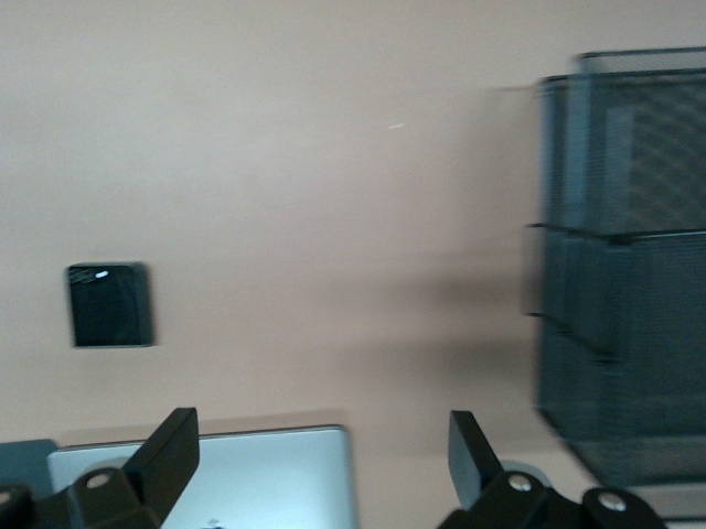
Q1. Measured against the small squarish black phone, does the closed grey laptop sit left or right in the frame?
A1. right

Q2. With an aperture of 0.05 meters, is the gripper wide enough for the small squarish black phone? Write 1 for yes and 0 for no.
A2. 0

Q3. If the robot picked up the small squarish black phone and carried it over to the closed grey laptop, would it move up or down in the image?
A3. down

